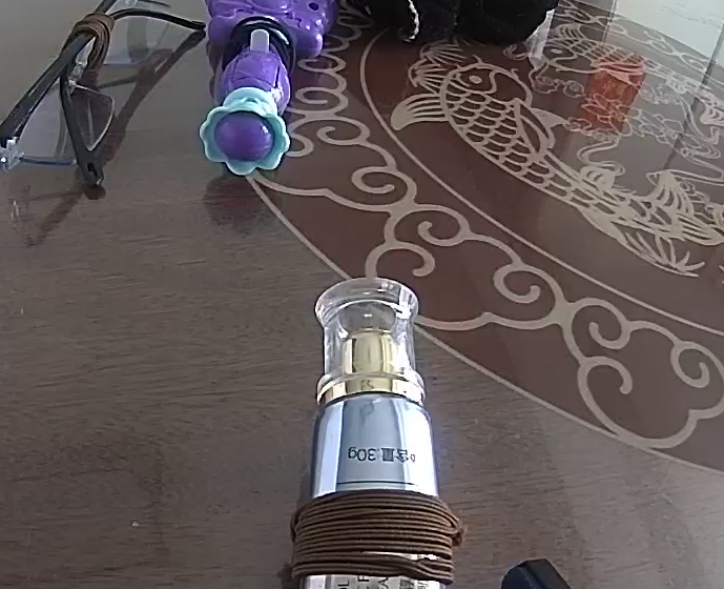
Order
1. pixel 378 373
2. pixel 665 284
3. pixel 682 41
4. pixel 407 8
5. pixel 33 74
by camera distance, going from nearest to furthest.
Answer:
1. pixel 378 373
2. pixel 665 284
3. pixel 33 74
4. pixel 407 8
5. pixel 682 41

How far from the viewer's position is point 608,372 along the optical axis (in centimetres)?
16.0

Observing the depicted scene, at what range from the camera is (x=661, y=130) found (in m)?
0.27

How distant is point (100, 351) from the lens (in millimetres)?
138

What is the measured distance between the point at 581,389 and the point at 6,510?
0.13 metres

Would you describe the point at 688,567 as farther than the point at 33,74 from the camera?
No

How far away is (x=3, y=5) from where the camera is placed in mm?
276

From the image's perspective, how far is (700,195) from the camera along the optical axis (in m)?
0.24

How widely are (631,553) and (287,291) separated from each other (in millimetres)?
102

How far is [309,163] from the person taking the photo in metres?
0.20

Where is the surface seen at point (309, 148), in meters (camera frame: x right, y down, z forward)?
(-0.016, -0.047, 0.205)

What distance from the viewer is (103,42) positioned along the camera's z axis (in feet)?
0.65

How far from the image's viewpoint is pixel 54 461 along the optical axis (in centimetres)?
11.7

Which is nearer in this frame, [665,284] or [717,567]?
[717,567]

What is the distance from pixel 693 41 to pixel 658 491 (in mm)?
375

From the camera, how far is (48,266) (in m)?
0.15

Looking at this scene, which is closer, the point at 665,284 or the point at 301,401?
the point at 301,401

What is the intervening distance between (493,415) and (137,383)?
0.262ft

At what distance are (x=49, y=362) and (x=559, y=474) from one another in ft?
0.39

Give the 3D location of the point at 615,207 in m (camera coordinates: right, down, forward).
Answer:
(0.089, -0.032, 0.213)

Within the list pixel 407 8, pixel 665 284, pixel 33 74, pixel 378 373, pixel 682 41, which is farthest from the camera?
pixel 682 41

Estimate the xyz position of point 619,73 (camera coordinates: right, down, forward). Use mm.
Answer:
(137, -116, 306)

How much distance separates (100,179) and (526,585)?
0.16 meters
